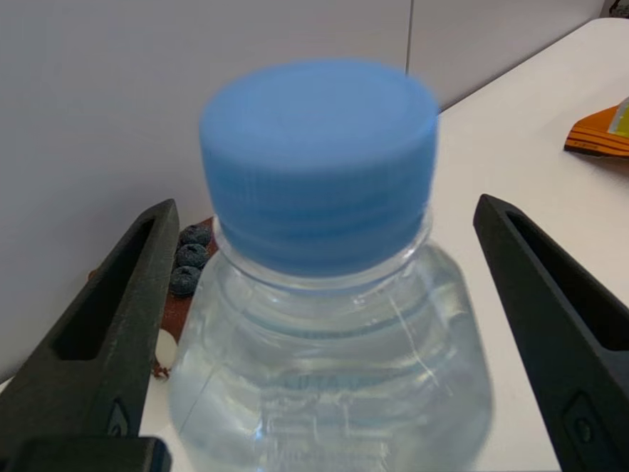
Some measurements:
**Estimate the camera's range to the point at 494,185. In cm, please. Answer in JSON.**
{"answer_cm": 34}

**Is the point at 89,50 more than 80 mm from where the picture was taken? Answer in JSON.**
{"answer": true}

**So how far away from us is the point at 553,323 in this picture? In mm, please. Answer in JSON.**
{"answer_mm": 91}

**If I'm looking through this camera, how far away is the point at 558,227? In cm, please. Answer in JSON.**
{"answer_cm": 30}

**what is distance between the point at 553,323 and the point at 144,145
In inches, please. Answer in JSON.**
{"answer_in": 8}

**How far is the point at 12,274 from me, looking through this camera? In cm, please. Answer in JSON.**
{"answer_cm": 22}

